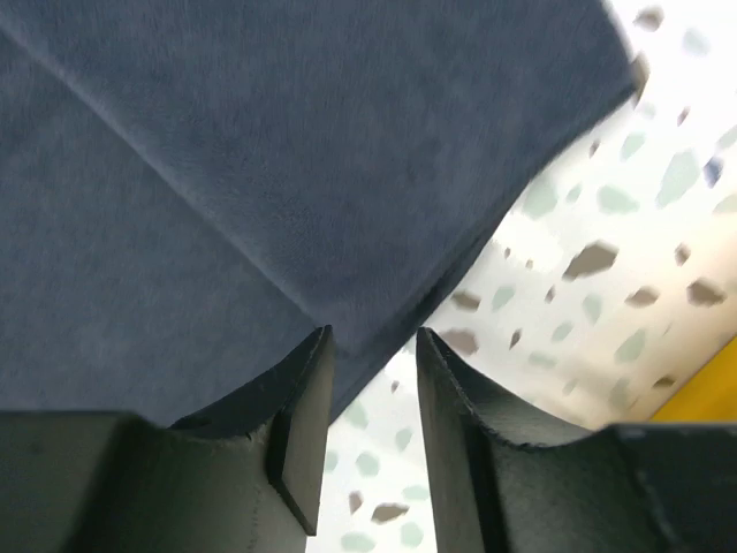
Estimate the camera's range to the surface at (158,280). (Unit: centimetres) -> 21.2
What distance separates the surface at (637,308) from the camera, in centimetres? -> 21.5
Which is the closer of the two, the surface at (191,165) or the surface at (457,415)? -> surface at (457,415)
